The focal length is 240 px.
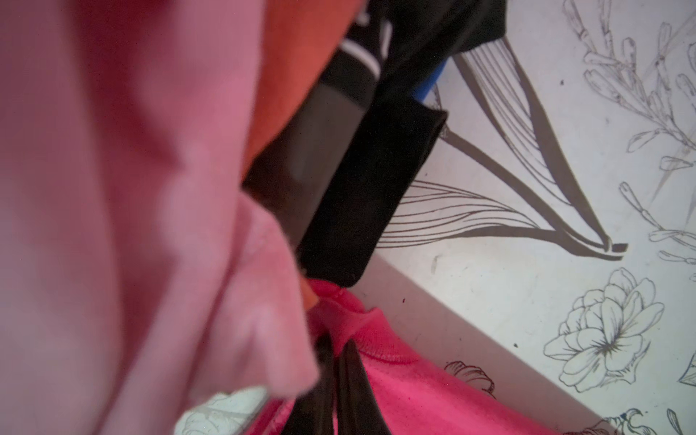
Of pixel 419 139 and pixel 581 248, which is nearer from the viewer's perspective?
pixel 419 139

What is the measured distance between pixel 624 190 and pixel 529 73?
0.07 meters

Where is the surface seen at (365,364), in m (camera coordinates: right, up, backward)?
(0.012, -0.064, -0.110)

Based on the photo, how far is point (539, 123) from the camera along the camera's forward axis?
115 mm

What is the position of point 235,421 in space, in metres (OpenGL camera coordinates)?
(-0.053, -0.100, -0.125)

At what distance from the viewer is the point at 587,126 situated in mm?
116

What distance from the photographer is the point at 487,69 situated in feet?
0.37

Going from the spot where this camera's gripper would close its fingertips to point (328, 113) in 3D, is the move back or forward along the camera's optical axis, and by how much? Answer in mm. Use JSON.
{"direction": "back", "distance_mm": 49}

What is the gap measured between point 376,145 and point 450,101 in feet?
0.18

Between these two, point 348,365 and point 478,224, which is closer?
point 348,365

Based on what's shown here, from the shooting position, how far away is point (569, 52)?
0.368 ft

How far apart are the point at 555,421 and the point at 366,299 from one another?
123 millimetres

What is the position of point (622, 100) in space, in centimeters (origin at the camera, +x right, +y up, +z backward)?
(13.5, 5.0, -11.5)

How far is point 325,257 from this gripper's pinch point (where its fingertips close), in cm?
3.5

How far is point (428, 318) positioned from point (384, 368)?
3.2 cm

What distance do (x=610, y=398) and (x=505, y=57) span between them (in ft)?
0.58

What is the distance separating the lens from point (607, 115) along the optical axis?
0.380 ft

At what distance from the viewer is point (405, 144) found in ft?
0.27

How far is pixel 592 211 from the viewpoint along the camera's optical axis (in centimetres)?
12.0

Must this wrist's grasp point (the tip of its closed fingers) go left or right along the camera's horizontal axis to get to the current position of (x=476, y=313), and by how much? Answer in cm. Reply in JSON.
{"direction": "right", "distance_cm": 7.0}

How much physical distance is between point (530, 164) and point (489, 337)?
3.29 inches

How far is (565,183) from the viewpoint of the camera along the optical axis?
11.8 cm

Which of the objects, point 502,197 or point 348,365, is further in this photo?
point 502,197

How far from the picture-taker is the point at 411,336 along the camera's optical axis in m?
0.12

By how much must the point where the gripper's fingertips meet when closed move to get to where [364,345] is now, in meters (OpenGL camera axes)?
(0.012, -0.005, -0.014)
